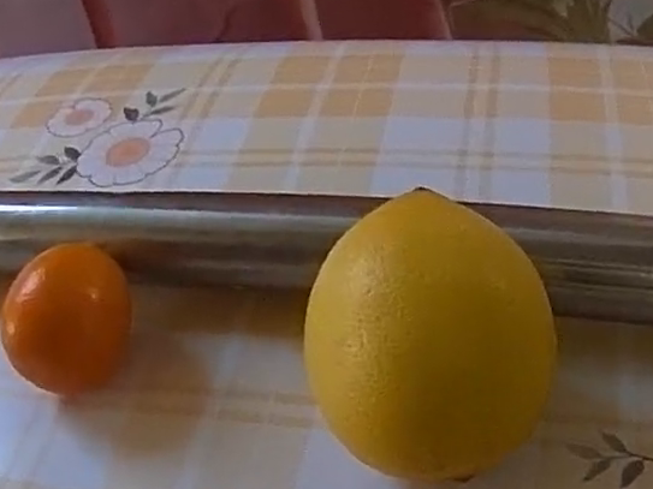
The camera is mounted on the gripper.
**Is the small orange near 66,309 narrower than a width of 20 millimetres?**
Nope.

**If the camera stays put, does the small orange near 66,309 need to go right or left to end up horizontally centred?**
Right.

